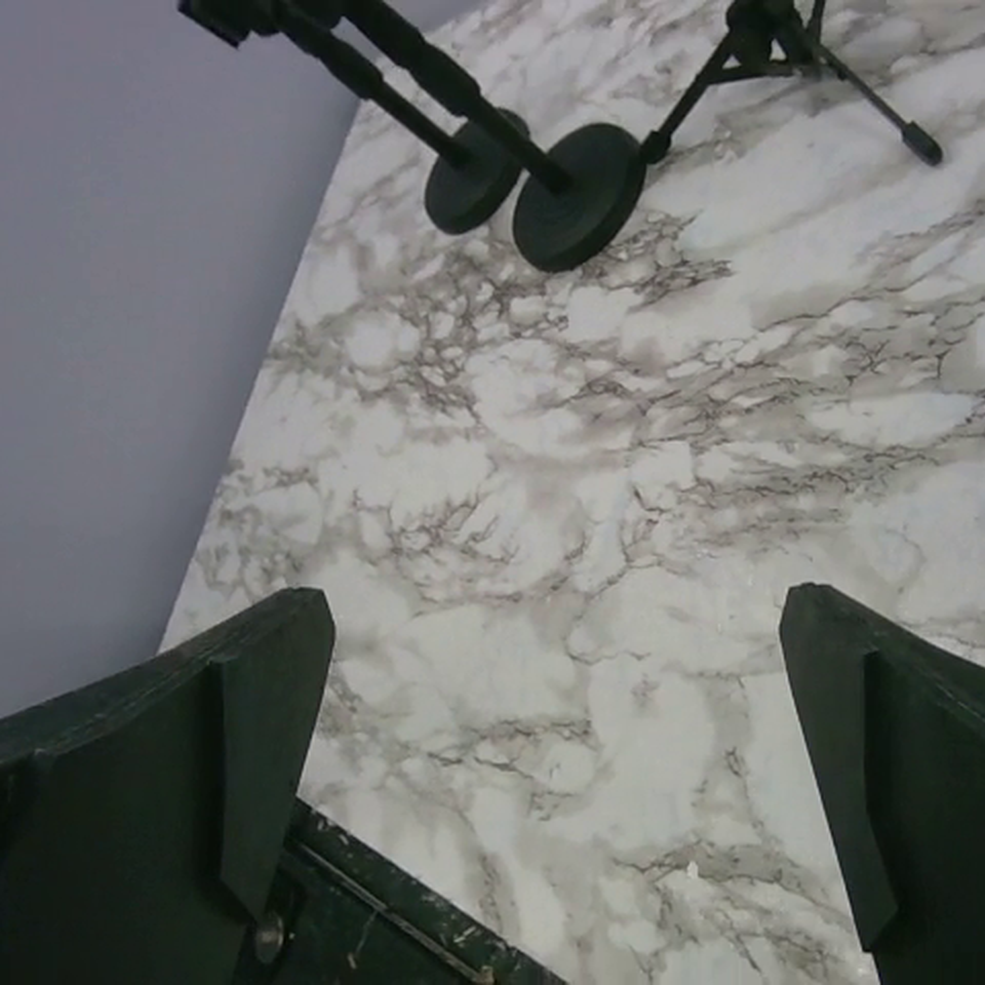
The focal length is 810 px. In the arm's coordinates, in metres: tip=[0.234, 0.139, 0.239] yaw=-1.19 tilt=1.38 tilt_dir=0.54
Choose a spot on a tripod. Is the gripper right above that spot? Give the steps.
Tripod: at (750, 50)
Where the gripper would land: (945, 745)
Gap right in the picture ≈ -0.011 m
Gap up in the picture ≈ 0.349 m
Picture right, in the arm's axes = (cos(yaw), sin(yaw)) = (cos(-1.19), sin(-1.19)) = (0.372, -0.928)
Picture up, in the arm's axes = (-sin(yaw), cos(yaw)) = (0.928, 0.372)
Move = gap right · picture right + gap up · picture up = -0.011 · (0.372, -0.928) + 0.349 · (0.928, 0.372) = (0.320, 0.140) m
Target = tip + move = (0.234, 0.139) + (0.320, 0.140) = (0.554, 0.279) m
Distance to move = √(0.320² + 0.140²) = 0.349 m
Lined up (within 0.02 m)? 0.349 ≥ 0.02, so no
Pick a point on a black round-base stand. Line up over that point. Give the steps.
Black round-base stand: at (567, 226)
Where the gripper would land: (945, 745)
Gap right in the picture ≈ -0.168 m
Gap up in the picture ≈ 0.350 m
Picture right, in the arm's axes = (cos(yaw), sin(yaw)) = (cos(-1.19), sin(-1.19)) = (0.372, -0.928)
Picture up, in the arm's axes = (-sin(yaw), cos(yaw)) = (0.928, 0.372)
Move = gap right · picture right + gap up · picture up = -0.168 · (0.372, -0.928) + 0.350 · (0.928, 0.372) = (0.262, 0.286) m
Target = tip + move = (0.234, 0.139) + (0.262, 0.286) = (0.496, 0.425) m
Distance to move = √(0.262² + 0.286²) = 0.388 m
Lined up already (within 0.02 m)? 0.388 ≥ 0.02, so no
